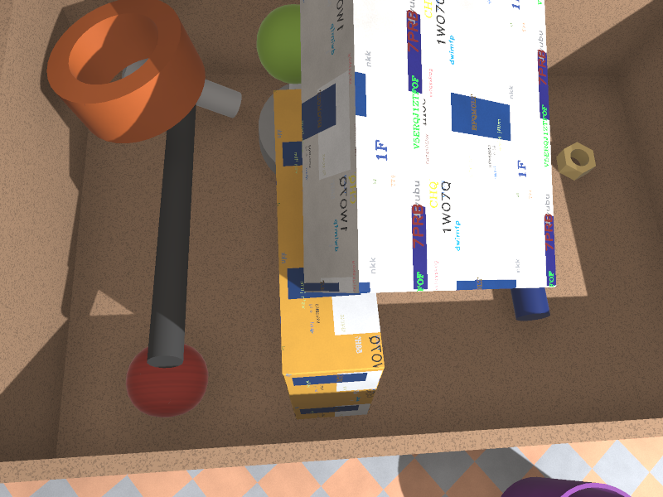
Do you think the nut near 580,156 or the hammer near 177,227 is closer to the camera? It looks like the hammer is nearer.
What's the camera depth reading for the point at 563,243? 0.557 m.
Between the point at 426,156 and the nut near 580,156, how far is it? Close to 0.347 m.
Distance from camera to the point at 117,216: does it exceed 1 m? No.
